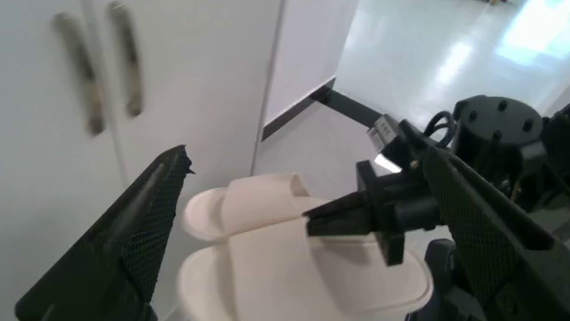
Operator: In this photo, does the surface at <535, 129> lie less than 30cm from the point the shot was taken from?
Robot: Yes
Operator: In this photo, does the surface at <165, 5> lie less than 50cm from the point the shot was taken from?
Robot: Yes
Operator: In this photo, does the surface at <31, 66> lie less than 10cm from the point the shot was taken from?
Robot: No
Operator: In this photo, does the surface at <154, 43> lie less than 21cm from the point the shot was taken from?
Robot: No
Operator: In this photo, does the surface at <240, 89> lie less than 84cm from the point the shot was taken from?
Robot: Yes
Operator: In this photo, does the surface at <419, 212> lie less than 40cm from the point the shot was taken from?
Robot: Yes
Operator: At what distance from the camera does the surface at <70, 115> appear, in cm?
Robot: Approximately 28.8cm
